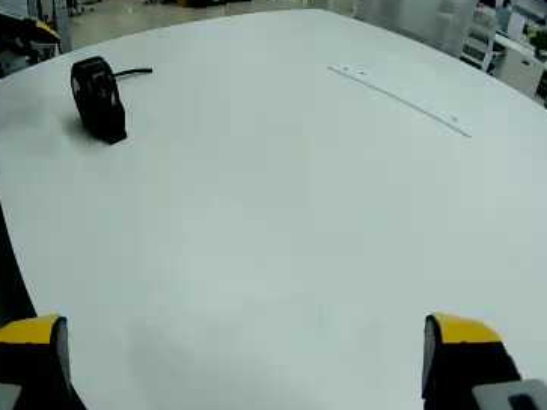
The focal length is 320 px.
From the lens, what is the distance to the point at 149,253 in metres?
0.24

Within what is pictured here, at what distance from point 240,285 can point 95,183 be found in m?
0.18

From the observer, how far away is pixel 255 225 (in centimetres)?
27.8

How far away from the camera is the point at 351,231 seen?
286 mm

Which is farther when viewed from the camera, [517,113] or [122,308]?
[517,113]

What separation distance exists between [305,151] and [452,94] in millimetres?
468

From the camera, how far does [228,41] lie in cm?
63.5

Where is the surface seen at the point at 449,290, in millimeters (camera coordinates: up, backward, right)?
(-80, -248, 158)

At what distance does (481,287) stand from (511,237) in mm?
106

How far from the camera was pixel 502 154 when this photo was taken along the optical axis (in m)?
0.44

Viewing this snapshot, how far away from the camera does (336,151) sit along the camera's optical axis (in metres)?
0.37

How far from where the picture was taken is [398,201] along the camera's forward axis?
0.32 meters

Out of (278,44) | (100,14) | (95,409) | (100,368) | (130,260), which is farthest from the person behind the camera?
(100,14)

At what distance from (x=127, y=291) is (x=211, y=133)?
8.64 inches

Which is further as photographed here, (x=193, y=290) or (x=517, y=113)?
(x=517, y=113)

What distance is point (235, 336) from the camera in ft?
0.67

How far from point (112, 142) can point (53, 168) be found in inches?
3.01

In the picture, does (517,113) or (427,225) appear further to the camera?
(517,113)

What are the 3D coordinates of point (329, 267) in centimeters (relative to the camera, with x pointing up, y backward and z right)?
(-5.2, -25.6, 4.6)

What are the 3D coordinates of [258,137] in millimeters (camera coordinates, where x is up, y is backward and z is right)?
(80, -374, -18)

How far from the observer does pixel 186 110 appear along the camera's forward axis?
401mm

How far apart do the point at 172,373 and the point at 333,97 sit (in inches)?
17.49

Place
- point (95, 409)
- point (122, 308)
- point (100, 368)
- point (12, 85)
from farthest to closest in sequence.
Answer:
point (12, 85), point (122, 308), point (100, 368), point (95, 409)
